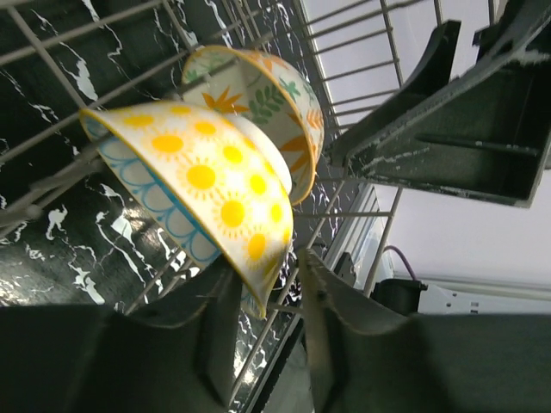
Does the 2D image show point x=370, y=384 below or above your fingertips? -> below
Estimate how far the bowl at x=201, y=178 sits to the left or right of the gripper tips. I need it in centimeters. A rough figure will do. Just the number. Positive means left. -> 2
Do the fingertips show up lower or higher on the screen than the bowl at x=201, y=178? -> lower
